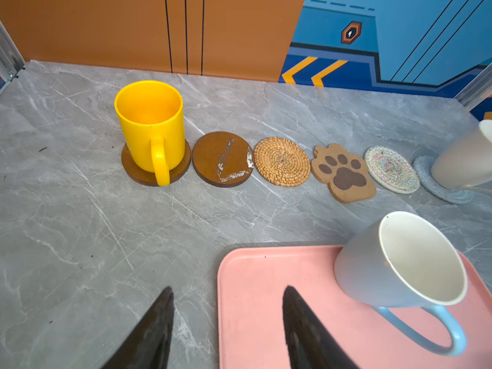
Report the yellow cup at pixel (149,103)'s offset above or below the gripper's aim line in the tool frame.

Up by 47 mm

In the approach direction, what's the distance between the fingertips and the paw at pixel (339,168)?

Around 289 mm

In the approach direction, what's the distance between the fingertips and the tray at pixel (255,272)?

Around 130 mm

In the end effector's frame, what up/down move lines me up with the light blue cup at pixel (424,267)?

Down by 94 mm

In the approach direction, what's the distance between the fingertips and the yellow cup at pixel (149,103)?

Around 250 mm

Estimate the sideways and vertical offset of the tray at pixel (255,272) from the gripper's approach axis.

Right by 38 mm; down by 134 mm

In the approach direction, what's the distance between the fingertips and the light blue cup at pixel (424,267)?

Around 100 mm

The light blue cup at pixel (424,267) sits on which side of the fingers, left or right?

Right

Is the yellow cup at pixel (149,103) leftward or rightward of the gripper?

Left

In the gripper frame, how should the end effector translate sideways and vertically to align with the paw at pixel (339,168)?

Right by 210 mm; down by 66 mm

